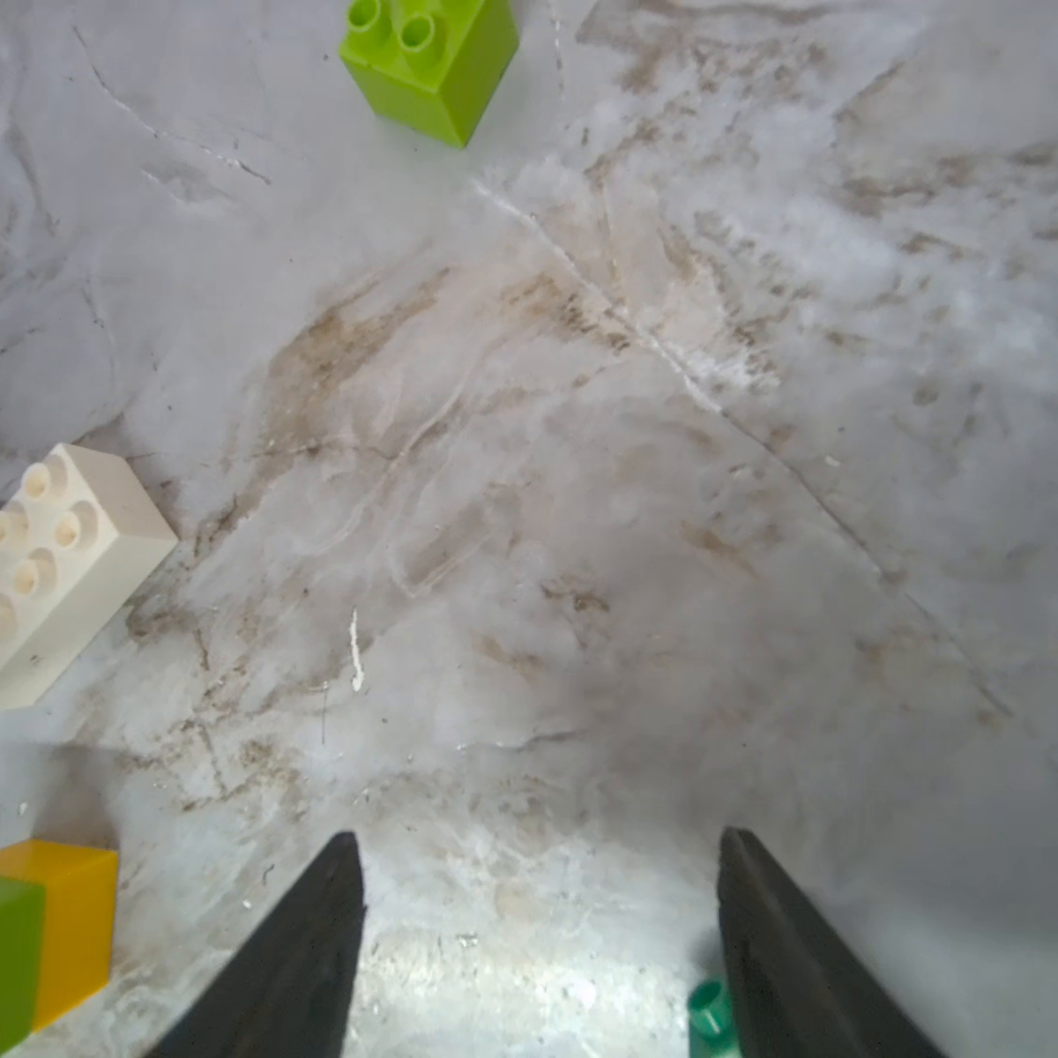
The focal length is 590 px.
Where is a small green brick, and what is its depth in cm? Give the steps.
Pixel: (428, 53)
Endpoints: (351, 73), (502, 73)
Span in the image = 502 - 351 = 151 px
Actual span ~ 3.8 cm
Depth = focal length * actual span / span in the image = 590 * 3.8 / 151 = 14.8 cm
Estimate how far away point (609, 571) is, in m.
0.138
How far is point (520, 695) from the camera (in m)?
0.139
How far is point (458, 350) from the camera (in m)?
0.152
